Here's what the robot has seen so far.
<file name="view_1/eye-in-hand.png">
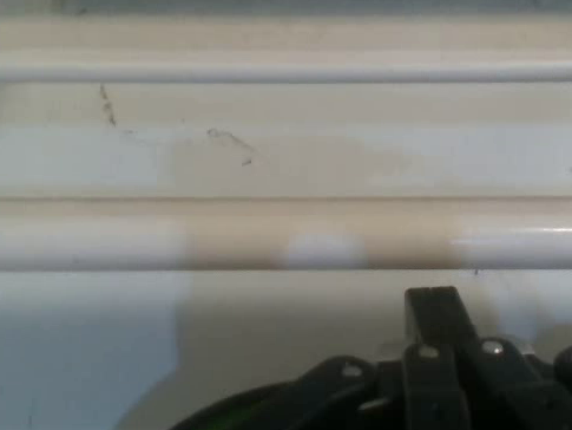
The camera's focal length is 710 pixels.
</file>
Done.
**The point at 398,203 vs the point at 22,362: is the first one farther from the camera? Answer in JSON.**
{"estimate": false}

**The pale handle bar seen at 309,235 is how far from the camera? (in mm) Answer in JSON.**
{"estimate_mm": 189}

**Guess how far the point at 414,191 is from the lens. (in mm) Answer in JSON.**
{"estimate_mm": 328}

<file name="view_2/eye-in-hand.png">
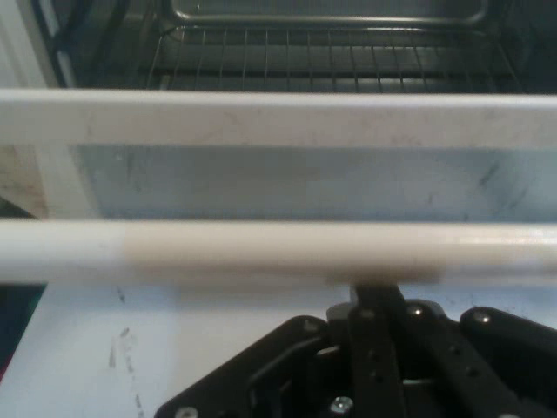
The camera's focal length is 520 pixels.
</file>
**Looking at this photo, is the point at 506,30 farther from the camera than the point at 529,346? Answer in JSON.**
{"estimate": true}

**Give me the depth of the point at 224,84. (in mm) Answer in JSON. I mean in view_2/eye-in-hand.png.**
{"estimate_mm": 594}

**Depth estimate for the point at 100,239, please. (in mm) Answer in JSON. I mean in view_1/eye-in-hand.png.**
{"estimate_mm": 190}

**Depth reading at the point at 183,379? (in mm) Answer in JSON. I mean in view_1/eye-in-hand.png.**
{"estimate_mm": 286}

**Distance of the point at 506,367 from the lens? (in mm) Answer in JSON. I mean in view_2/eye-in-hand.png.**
{"estimate_mm": 131}

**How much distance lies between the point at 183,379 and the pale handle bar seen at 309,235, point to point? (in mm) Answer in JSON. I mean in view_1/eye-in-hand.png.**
{"estimate_mm": 123}

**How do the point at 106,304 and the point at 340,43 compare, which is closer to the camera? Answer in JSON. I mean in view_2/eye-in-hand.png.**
{"estimate": "point at 106,304"}

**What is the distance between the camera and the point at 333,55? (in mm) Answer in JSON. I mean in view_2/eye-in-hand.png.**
{"estimate_mm": 634}

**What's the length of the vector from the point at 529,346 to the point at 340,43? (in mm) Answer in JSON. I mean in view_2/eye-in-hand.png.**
{"estimate_mm": 575}

